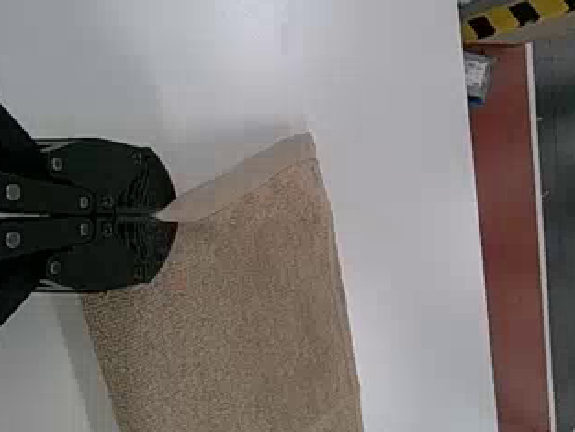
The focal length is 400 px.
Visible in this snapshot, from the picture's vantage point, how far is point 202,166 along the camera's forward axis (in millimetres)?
258

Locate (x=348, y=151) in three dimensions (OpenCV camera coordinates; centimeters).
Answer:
(5.1, -5.3, 32.8)

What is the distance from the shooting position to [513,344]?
248.6 cm

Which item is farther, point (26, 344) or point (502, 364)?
point (502, 364)

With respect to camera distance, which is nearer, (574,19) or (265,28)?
(265,28)

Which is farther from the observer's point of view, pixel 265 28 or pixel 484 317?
pixel 484 317

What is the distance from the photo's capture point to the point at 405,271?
0.382 metres

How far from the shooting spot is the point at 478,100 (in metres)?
1.810

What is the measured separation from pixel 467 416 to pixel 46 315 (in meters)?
0.454

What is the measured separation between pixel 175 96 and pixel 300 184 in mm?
105

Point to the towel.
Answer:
(243, 307)

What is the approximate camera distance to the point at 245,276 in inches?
10.71

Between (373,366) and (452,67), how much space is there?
0.311 metres

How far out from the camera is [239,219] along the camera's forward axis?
0.267 metres

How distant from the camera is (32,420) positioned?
21.1 cm

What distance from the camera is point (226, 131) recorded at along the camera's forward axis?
265 mm

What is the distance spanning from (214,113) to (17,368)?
175 millimetres

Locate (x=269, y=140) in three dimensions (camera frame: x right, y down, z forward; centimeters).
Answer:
(-1.3, -5.4, 28.4)
